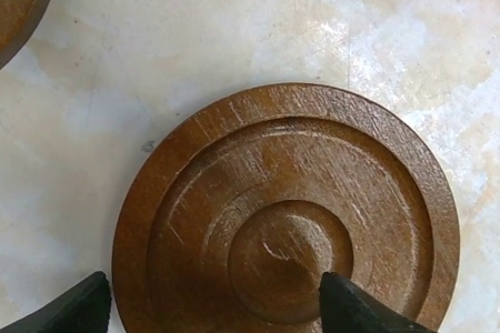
### How far ahead of the fingertips is the dark brown coaster located at <290, 190>, measured along the gripper's pointing direction? Tell me briefly.
Looks like 0.021 metres.

### Give the lateral move that would center the gripper on the dark brown coaster located at <290, 190>. Tell me briefly.
My estimate is 0.023 metres right.

